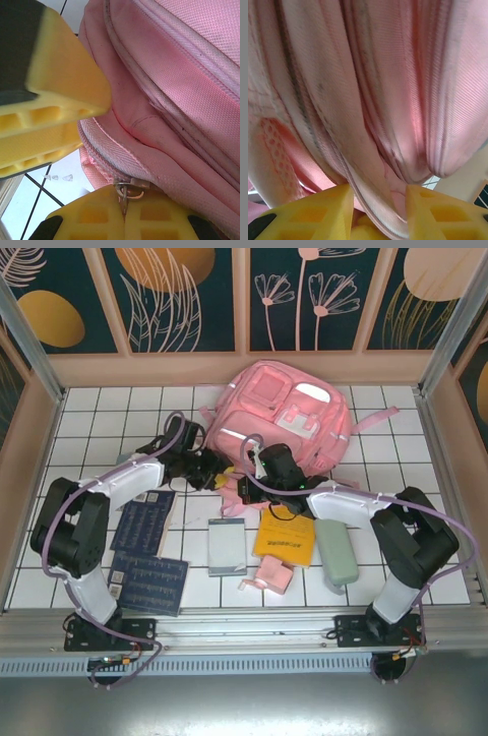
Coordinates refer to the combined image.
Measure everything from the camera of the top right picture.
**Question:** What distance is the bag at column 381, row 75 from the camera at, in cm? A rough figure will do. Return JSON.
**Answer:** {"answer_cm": 8}

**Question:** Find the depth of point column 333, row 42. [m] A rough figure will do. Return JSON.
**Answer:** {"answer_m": 0.06}

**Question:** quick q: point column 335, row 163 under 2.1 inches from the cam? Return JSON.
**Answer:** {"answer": false}

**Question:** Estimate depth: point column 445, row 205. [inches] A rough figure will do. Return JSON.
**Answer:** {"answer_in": 3}

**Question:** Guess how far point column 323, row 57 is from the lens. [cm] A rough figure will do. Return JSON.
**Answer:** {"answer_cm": 6}

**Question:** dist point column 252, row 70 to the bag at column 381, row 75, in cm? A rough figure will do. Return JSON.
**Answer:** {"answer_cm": 5}

